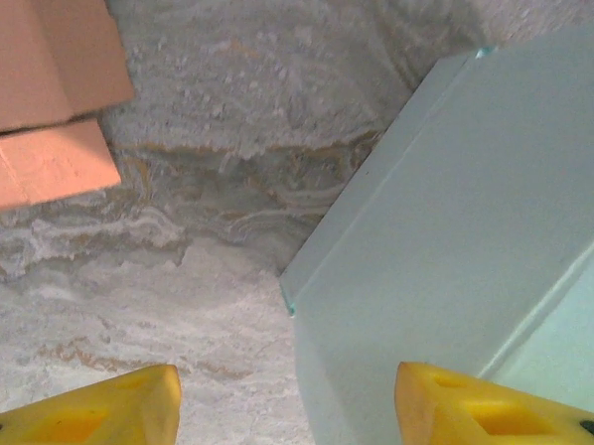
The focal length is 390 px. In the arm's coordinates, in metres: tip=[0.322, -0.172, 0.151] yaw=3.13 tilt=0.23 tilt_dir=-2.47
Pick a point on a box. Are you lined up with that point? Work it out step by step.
Box: pixel (45, 62)
Where the gripper would land: (242, 231)
Offset right in the image ≈ -0.076 m
Offset up in the image ≈ 0.082 m
Image right, in the arm's axes = (cos(yaw), sin(yaw)) = (cos(3.13), sin(3.13)) = (-1.000, 0.012)
Image up, in the arm's axes = (-sin(yaw), cos(yaw)) = (-0.012, -1.000)
Move = offset right * image right + offset up * image up = -0.076 * (-1.000, 0.012) + 0.082 * (-0.012, -1.000) = (0.075, -0.083) m
New position = tip + move = (0.322, -0.172) + (0.075, -0.083) = (0.397, -0.255) m
Distance to move = sqrt(0.075^2 + (-0.083)^2) = 0.112 m
Lined up (within 0.02 m)? 0.112 >= 0.02, so no
